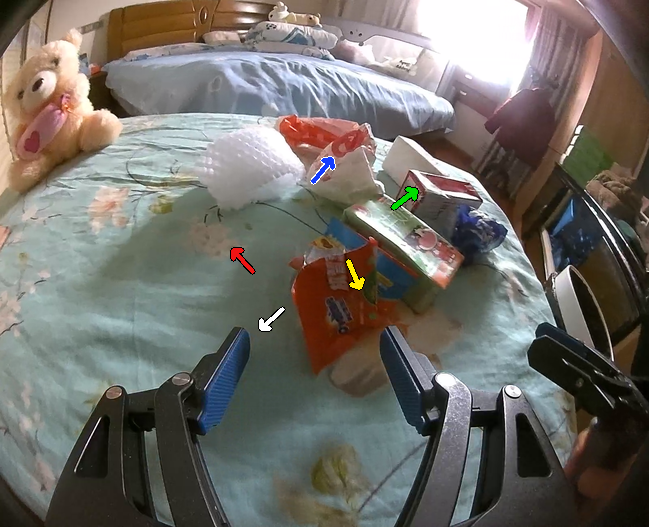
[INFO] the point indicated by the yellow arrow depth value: 12.8 centimeters
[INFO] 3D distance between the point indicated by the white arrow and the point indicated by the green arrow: 16.6 centimeters
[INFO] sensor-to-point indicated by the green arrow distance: 19.7 centimeters
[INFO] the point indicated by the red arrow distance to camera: 16.3 centimeters
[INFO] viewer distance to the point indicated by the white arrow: 13.3 centimeters
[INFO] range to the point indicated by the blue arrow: 18.9 centimeters
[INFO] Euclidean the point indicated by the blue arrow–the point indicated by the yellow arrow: 11.4 centimeters
